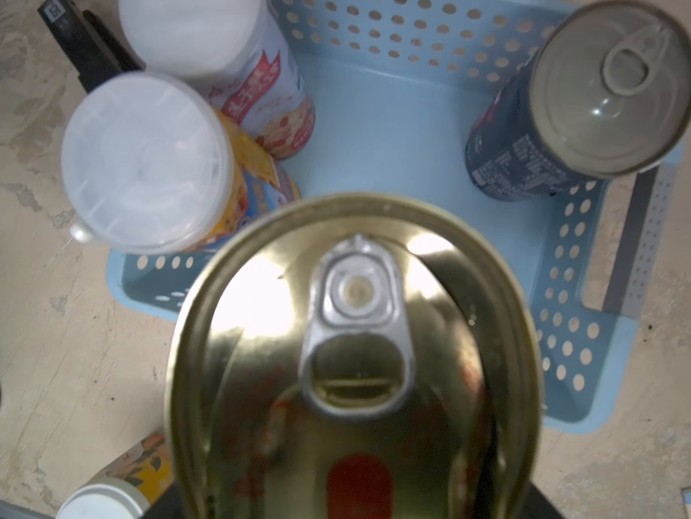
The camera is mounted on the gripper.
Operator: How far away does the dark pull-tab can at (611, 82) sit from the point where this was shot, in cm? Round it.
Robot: ~14 cm
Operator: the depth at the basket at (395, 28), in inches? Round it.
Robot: ~8 in
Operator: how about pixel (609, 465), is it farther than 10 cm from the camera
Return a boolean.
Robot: true
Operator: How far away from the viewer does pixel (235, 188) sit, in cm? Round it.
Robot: ~14 cm
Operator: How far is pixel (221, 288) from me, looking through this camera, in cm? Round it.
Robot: ~7 cm
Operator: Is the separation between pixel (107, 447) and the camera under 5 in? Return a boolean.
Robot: false
